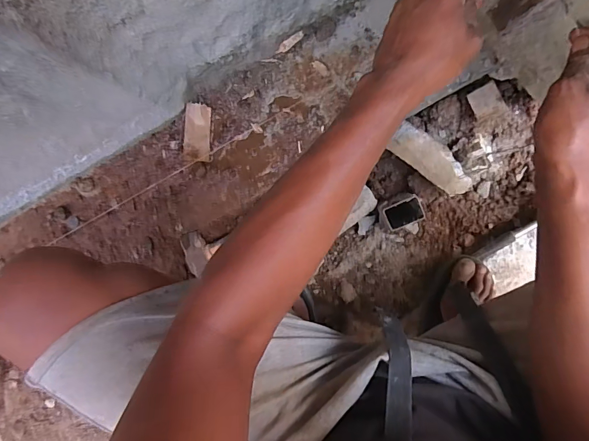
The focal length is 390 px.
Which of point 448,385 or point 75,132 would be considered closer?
point 448,385

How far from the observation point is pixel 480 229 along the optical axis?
26.59 inches

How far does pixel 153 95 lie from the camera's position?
522mm

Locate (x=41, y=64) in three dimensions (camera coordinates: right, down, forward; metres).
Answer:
(-0.217, -0.134, 0.336)

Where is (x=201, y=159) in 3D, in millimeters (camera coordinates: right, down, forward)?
(-155, -103, 657)

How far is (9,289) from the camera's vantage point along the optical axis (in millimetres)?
341

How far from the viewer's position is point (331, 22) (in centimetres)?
60.9

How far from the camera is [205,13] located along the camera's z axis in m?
0.423

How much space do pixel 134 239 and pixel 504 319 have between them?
1.901ft

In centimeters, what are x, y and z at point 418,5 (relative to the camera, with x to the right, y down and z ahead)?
(10.5, -18.2, 33.1)

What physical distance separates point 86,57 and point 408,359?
43.4 centimetres

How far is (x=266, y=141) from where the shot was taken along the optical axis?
0.652 meters

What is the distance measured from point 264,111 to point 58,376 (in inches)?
18.10

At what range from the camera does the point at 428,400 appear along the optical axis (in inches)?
15.58

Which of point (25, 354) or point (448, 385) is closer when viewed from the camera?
point (25, 354)

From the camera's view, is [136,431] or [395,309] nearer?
[136,431]

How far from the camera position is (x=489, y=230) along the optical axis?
0.674m

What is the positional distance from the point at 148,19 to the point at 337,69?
0.321m

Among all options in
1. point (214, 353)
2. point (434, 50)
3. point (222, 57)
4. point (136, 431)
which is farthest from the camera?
point (222, 57)

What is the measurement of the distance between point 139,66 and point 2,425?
715 millimetres

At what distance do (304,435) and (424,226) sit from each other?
414mm

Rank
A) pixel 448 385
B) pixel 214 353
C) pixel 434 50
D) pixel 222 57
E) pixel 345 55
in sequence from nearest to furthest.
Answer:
pixel 214 353, pixel 434 50, pixel 448 385, pixel 222 57, pixel 345 55

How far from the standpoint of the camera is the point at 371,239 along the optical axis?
70.8cm
